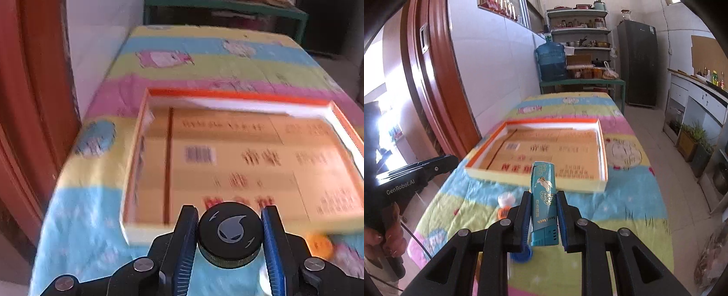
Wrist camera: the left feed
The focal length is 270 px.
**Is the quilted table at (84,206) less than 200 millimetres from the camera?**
Nope

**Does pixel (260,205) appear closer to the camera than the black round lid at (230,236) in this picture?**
Nope

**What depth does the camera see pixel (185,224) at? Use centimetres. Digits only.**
10.1

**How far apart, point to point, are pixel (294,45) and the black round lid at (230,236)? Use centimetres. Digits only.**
75.8

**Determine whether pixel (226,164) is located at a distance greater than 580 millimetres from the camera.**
Nope

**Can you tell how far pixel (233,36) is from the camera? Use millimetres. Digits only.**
717

